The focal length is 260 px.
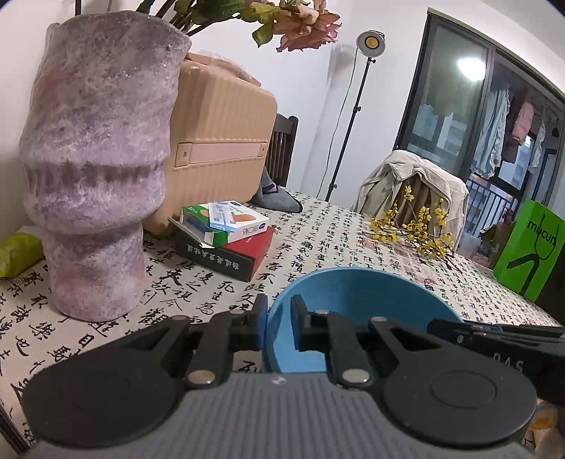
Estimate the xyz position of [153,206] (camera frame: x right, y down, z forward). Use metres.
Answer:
(-0.099, -0.022, 0.190)

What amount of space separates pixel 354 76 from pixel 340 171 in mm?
730

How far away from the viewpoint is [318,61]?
129.2 centimetres

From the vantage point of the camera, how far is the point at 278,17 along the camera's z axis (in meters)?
0.197

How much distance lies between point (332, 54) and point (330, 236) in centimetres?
163.6

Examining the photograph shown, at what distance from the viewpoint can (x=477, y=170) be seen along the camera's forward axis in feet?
7.180

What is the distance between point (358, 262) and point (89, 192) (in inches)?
16.80

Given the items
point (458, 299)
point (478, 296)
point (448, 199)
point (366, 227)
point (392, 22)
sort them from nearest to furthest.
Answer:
point (458, 299), point (478, 296), point (366, 227), point (448, 199), point (392, 22)

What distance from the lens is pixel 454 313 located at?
0.156 m

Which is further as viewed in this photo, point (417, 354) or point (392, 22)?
point (392, 22)

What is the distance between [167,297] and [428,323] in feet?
0.809

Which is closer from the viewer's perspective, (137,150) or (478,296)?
(137,150)

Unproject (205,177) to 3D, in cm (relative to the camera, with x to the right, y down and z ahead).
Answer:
(-10.8, -8.2, 36.4)

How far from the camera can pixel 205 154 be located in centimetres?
34.3

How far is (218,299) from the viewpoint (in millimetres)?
279

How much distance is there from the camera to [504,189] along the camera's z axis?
293.4 cm

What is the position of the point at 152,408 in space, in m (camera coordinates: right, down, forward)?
(-0.028, 0.037, 0.043)

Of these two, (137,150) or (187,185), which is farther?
(187,185)

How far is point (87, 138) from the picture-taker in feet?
0.399

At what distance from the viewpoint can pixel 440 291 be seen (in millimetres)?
441

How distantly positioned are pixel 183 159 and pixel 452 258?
73.3 cm

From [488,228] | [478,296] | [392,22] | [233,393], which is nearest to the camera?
[233,393]

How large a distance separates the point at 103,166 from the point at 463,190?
1.513 meters
